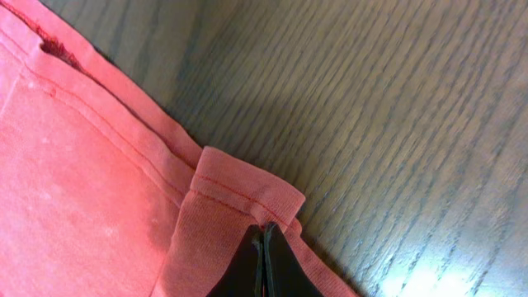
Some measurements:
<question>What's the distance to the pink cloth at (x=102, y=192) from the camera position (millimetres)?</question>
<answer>136 millimetres</answer>
